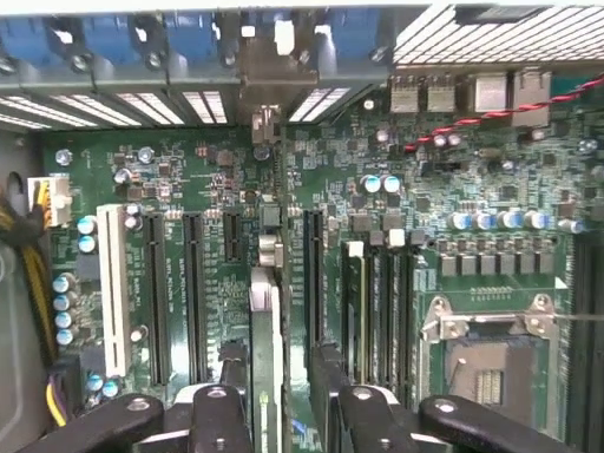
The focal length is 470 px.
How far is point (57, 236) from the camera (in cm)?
23.8
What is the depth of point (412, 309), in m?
0.242
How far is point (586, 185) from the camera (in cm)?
24.2
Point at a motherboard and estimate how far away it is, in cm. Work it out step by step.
Pixel: (421, 257)
Endpoints: (54, 303), (572, 268)
Size in pixels = sqrt((572 - 54)^2 + (303 - 268)^2) = 519 px
Actual size ≈ 27.2 cm
Distance = focal length * actual size / size in pixels = 470 * 27.2 / 519 = 24.6 cm
